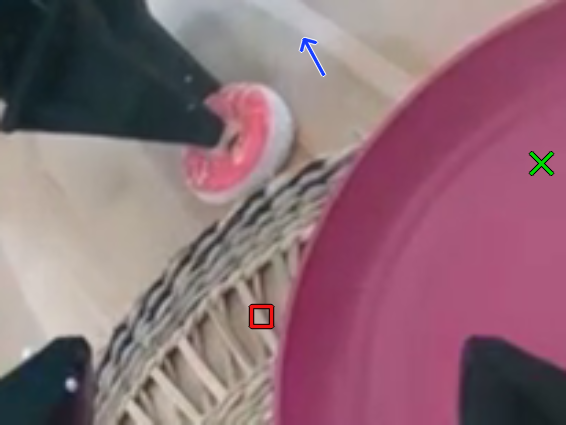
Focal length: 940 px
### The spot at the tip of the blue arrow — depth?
15.1 inches

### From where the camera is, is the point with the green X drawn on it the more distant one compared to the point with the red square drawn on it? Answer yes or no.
no

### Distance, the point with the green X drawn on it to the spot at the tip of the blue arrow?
5.5 inches

